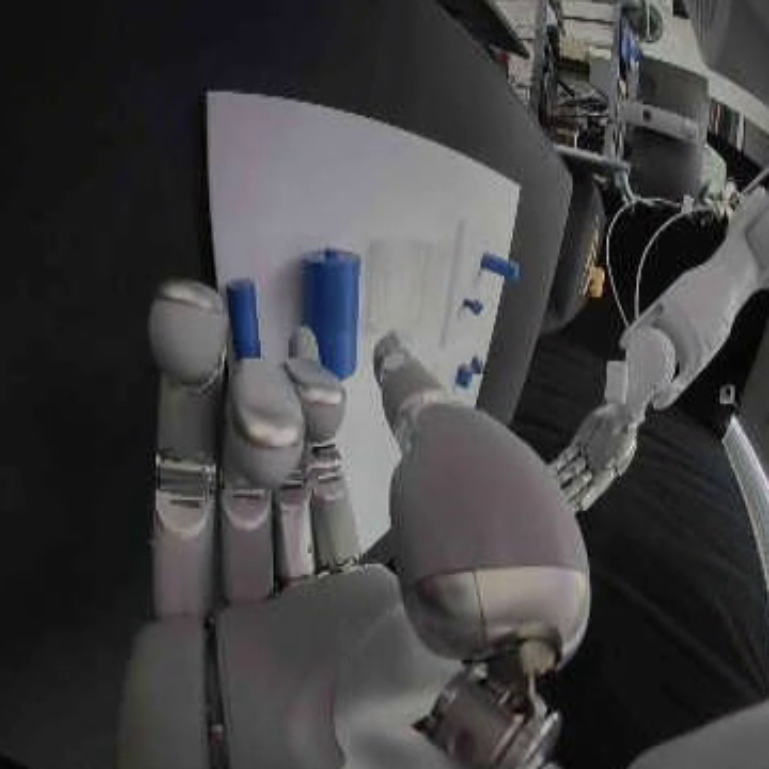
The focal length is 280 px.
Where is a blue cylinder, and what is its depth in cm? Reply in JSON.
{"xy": [327, 276], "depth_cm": 14.2}
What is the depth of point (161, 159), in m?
0.091
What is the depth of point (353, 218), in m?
0.170
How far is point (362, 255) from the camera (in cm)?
18.6
